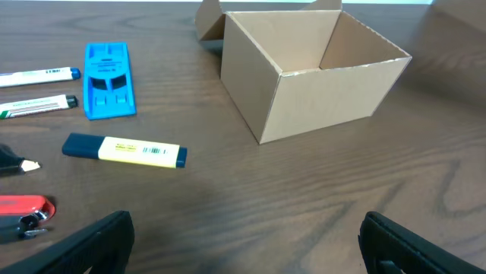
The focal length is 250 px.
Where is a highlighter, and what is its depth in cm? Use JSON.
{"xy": [103, 148], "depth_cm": 23.8}
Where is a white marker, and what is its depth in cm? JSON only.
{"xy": [64, 73], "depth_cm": 31.1}
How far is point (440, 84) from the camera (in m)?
0.476
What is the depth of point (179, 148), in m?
0.254
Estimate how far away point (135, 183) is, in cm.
23.6
